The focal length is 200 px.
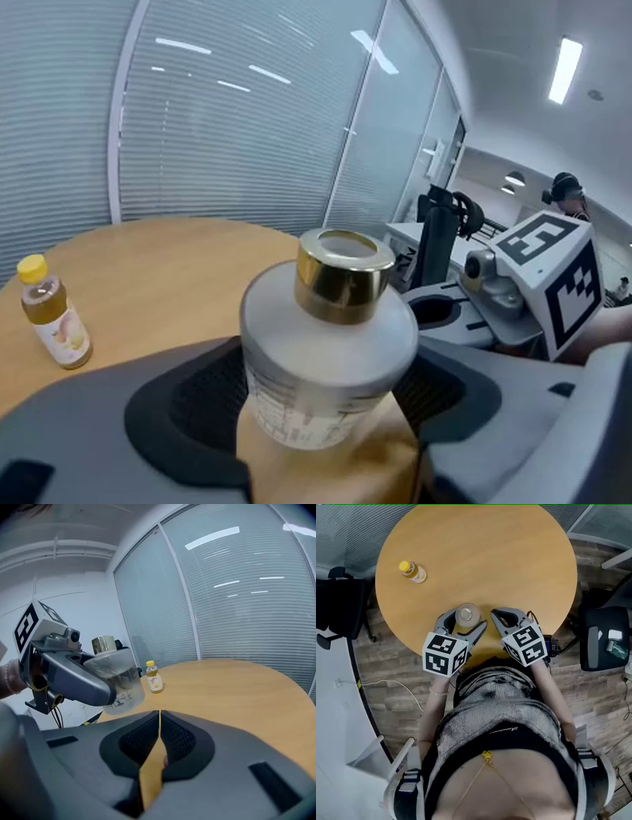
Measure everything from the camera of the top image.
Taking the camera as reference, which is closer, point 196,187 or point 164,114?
point 164,114

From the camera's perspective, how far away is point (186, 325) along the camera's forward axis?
0.32m

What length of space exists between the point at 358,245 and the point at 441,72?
7.953 ft

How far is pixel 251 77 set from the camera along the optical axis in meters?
0.59

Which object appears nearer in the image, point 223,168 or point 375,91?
point 223,168

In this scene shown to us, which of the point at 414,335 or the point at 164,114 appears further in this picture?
the point at 164,114

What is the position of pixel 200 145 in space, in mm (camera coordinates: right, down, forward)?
(-426, -391, 626)

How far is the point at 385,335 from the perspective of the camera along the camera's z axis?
0.06 metres

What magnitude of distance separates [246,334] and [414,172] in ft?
7.34

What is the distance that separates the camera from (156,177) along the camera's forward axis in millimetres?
579

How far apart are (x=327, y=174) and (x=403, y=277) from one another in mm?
1817

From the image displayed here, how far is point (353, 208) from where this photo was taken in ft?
4.76

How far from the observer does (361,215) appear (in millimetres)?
1574

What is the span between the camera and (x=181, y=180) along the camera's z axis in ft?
2.12

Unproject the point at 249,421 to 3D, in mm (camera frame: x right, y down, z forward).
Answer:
(-81, 204, 196)

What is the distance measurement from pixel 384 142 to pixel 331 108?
1.947ft

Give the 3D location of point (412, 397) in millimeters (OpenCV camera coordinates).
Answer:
(39, 60, 68)

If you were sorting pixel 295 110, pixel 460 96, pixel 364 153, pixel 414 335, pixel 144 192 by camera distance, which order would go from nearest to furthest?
pixel 414 335 → pixel 144 192 → pixel 295 110 → pixel 364 153 → pixel 460 96

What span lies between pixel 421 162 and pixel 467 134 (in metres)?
1.97

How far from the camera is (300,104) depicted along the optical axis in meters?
0.78

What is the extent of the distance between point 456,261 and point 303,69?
1285 mm

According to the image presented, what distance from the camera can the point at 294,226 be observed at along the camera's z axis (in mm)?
1152

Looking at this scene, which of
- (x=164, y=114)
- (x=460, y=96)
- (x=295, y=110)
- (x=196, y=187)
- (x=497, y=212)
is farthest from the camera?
(x=497, y=212)
